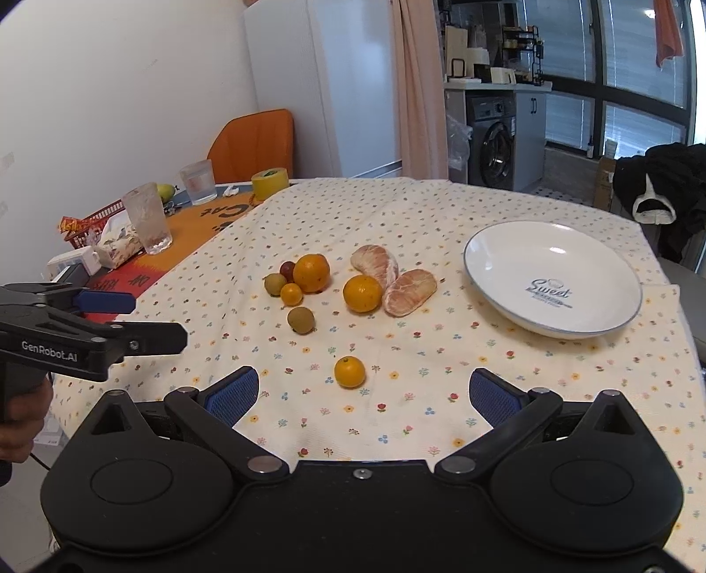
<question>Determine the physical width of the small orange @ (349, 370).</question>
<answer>0.9 inches</answer>
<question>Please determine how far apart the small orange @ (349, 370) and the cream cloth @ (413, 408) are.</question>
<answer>2.3 inches</answer>
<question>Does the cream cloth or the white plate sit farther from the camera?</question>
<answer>the white plate</answer>
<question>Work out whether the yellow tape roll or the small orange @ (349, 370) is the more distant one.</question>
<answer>the yellow tape roll</answer>
